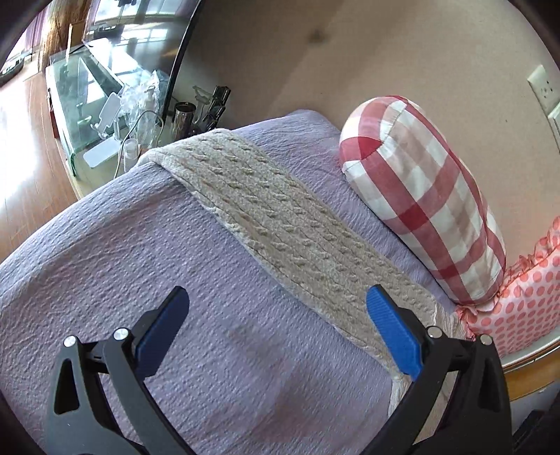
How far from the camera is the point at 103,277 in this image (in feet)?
0.357

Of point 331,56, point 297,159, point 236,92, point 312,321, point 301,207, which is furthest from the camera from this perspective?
point 236,92

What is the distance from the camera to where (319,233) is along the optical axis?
0.718 ft

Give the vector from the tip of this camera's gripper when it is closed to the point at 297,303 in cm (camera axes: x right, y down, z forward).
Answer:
(1.6, 2.6, 4.5)

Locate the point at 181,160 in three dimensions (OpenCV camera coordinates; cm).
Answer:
(-8.9, -6.4, 17.7)

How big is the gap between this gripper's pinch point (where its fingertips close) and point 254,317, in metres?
0.040

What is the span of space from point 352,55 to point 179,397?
58.8cm

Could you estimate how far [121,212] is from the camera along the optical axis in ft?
0.441

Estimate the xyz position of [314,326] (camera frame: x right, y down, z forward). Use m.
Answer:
(0.031, 0.082, 0.172)

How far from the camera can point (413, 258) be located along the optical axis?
309mm

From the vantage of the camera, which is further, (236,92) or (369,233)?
(236,92)

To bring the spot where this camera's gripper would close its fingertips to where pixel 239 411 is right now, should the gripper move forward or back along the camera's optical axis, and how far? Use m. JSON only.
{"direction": "back", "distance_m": 0.022}

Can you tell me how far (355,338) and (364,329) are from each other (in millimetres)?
17

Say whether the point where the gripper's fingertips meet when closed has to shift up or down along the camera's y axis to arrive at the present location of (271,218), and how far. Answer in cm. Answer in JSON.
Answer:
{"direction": "up", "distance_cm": 4.7}

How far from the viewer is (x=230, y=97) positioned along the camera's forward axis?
0.544 meters

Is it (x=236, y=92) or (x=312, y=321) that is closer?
(x=312, y=321)

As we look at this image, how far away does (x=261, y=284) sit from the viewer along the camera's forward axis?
168 millimetres

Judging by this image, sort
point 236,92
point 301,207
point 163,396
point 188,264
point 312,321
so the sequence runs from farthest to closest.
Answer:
point 236,92, point 301,207, point 312,321, point 188,264, point 163,396

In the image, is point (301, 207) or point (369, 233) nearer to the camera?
point (301, 207)

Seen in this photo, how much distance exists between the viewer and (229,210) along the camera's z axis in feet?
0.581

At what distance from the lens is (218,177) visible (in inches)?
7.45

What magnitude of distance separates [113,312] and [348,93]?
0.536 metres

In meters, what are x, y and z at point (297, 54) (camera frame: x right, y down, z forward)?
(0.046, -0.427, 0.393)

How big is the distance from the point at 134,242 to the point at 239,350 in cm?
10.8

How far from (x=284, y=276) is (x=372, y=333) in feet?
0.390

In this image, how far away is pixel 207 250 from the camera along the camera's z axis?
159mm

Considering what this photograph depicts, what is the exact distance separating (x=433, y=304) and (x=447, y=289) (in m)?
0.085
